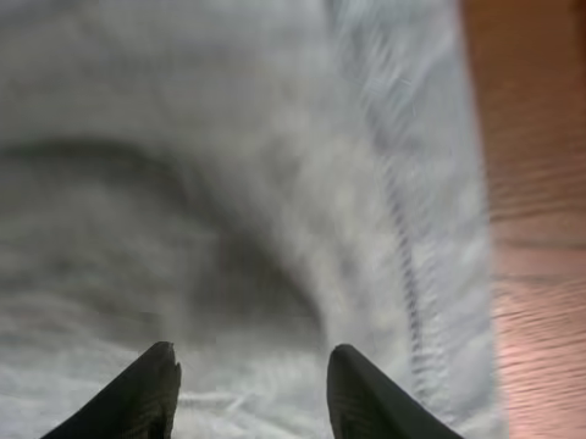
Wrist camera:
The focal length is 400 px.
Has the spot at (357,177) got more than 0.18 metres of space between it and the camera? No
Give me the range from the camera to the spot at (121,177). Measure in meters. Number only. 0.092
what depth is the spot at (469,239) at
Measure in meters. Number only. 0.109
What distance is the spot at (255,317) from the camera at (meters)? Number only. 0.107
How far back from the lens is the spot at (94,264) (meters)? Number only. 0.097
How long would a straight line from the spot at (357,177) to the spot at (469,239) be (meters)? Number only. 0.035
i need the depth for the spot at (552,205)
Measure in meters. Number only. 0.109
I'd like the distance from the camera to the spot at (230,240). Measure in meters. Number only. 0.100
